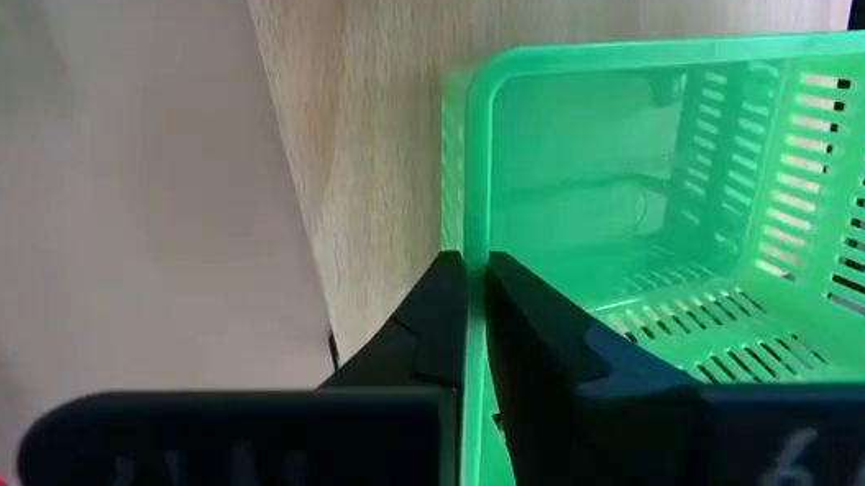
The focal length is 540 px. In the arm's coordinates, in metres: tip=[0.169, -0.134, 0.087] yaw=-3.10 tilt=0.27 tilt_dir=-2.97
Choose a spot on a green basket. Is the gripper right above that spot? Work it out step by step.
Green basket: pixel (685, 194)
Spot straight below the gripper: (415, 191)
Error right in the image ≈ 0.104 m
Error up in the image ≈ -0.011 m
Image right, in the arm's axes = (cos(yaw), sin(yaw)) = (cos(-3.10), sin(-3.10)) = (-0.999, -0.042)
Image up, in the arm's axes = (-sin(yaw), cos(yaw)) = (0.042, -0.999)
Move = error right × image right + error up × image up = 0.104 × (-0.999, -0.042) + (-0.011) × (0.042, -0.999) = (-0.104, 0.007) m
Target = tip + move = (0.169, -0.134) + (-0.104, 0.007) = (0.065, -0.127) m
Distance to move = √((-0.104)² + 0.007²) = 0.104 m
Lined up (within 0.02 m)? 0.104 ≥ 0.02, so no
